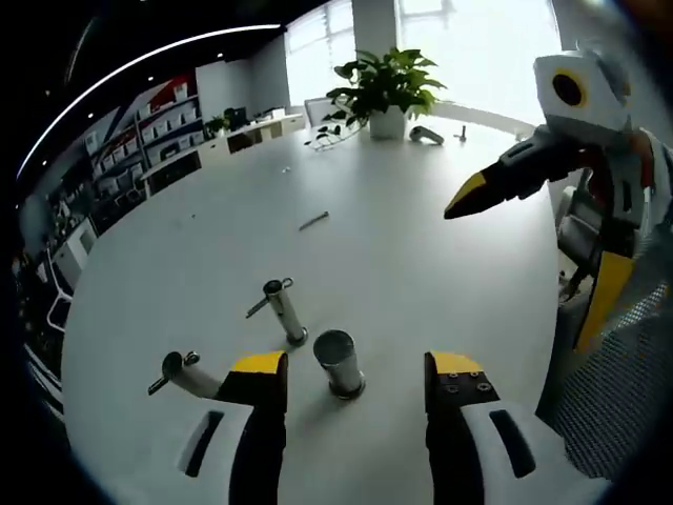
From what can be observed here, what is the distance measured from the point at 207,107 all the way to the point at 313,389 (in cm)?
551.8

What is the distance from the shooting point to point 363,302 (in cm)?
19.8

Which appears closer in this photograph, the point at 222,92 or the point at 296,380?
the point at 296,380

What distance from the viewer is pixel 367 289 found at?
20.9 cm

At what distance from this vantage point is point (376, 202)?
33.9 centimetres

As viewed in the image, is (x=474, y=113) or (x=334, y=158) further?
(x=474, y=113)

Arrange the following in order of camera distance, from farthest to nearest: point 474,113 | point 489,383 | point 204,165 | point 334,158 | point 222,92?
point 222,92
point 204,165
point 474,113
point 334,158
point 489,383

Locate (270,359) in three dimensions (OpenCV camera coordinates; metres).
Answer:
(-0.041, 0.052, 0.099)

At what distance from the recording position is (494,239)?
0.829ft

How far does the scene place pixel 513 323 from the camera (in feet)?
0.523

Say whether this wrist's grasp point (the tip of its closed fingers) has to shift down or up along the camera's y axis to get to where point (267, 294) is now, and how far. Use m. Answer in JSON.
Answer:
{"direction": "up", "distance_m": 0.036}

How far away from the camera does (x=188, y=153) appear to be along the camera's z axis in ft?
6.474

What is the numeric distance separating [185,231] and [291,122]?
301.3cm

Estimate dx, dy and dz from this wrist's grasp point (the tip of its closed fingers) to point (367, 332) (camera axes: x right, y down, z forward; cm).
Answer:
(0.9, 0.3, 5.8)

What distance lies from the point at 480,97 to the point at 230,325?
8.166 ft

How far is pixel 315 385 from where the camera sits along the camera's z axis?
5.57 inches

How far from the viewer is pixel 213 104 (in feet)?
10.819

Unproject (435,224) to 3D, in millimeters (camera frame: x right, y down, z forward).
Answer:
(113, -44, 283)

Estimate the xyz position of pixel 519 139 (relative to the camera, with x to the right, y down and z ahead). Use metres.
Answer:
(1.077, -0.756, 0.971)

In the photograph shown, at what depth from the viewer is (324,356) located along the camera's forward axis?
9.6 cm

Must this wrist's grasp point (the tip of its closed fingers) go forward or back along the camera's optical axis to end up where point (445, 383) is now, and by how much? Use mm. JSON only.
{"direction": "back", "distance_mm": 38}

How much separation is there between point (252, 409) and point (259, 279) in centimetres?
18.3

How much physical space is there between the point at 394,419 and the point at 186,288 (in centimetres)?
26.7

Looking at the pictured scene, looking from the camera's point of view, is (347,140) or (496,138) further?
(496,138)

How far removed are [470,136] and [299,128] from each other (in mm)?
2655

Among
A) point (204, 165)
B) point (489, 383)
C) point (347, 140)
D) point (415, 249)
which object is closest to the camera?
point (489, 383)

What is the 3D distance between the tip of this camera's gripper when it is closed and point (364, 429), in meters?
0.056
